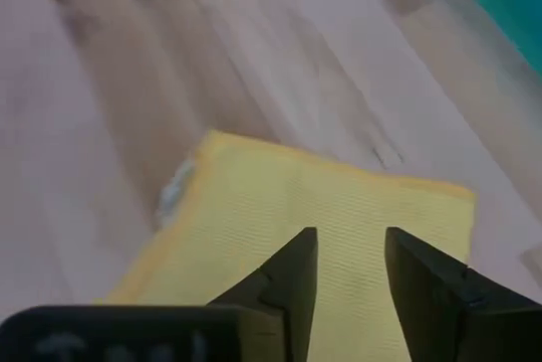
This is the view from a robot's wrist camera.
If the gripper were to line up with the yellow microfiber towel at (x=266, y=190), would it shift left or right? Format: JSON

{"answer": "left"}

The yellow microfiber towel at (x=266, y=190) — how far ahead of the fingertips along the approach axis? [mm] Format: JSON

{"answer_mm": 60}

